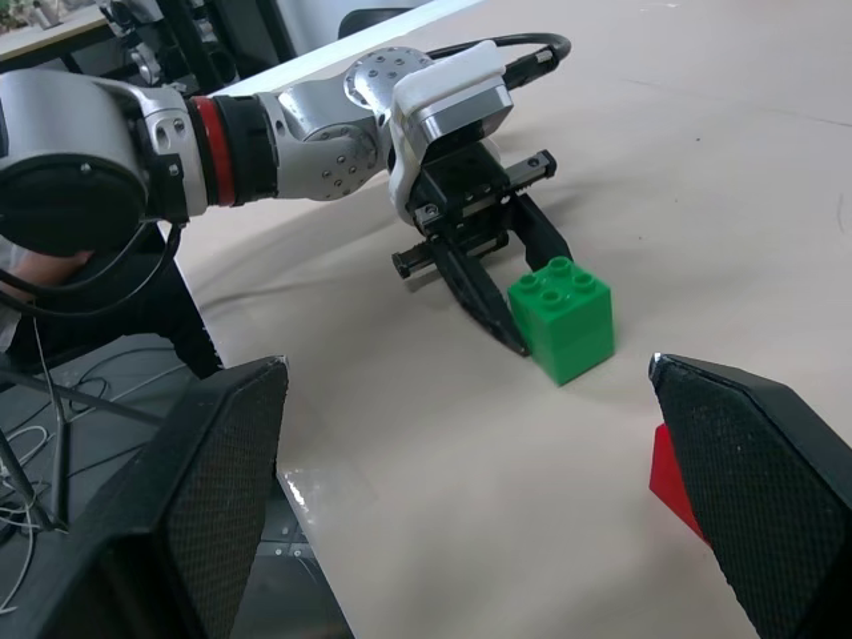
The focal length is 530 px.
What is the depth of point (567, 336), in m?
0.208
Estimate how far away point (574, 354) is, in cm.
21.5
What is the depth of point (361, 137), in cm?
29.2
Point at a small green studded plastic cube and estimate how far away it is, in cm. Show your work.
Pixel: (561, 305)
Endpoints: (541, 270), (594, 365)
Size in pixels = √((594 - 541)² + (365 - 270)²) = 109 px
True size ≈ 4.6 cm
Depth = focal length × true size / size in pixels = 530 × 4.6 / 109 = 22.4 cm
